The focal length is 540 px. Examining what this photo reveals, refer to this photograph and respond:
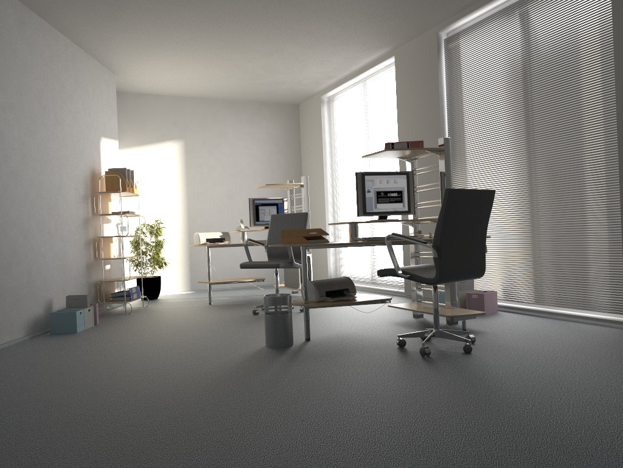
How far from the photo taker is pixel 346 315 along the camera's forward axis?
5.23 meters

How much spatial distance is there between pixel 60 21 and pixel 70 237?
7.04ft

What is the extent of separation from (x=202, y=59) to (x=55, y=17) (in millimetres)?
1786

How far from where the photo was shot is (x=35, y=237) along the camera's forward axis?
4921 mm

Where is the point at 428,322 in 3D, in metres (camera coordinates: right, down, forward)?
(1.01, 0.76, 4.65)

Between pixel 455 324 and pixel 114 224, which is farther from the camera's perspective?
pixel 114 224

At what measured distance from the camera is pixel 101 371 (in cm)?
338

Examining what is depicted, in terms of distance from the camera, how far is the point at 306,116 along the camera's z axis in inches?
348

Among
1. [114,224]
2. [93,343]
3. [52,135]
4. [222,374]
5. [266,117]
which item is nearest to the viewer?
[222,374]

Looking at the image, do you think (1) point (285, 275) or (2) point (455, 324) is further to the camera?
(1) point (285, 275)

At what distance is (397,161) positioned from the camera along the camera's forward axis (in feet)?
22.6

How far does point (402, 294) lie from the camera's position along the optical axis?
21.6 feet

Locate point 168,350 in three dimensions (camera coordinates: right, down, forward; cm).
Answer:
(-105, 85, 396)

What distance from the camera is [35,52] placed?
16.6 feet

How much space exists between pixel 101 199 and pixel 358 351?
13.1ft

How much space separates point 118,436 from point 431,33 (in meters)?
5.21

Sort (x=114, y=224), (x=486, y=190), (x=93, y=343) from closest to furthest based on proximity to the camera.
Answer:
1. (x=486, y=190)
2. (x=93, y=343)
3. (x=114, y=224)

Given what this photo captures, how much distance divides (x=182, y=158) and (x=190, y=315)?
10.8ft

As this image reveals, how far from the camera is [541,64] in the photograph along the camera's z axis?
4.71 m

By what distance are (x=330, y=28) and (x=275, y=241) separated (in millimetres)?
2351

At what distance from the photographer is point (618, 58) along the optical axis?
3993 millimetres

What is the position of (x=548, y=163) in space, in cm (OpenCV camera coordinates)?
(205, -61, 467)

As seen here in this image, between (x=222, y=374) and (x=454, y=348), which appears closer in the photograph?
(x=222, y=374)
